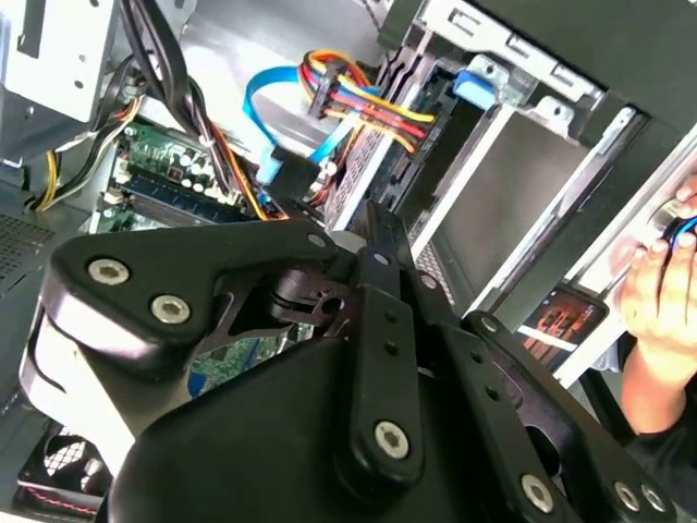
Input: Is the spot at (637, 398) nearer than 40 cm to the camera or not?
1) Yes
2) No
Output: 2
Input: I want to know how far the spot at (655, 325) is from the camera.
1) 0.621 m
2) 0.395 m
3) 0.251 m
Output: 2
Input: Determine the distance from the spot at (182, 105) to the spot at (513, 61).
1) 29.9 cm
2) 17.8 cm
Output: 2
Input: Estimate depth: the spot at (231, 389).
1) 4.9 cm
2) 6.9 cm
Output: 2
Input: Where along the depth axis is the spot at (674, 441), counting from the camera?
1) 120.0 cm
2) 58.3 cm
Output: 2
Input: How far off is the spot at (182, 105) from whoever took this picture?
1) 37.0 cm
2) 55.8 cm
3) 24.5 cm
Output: 3
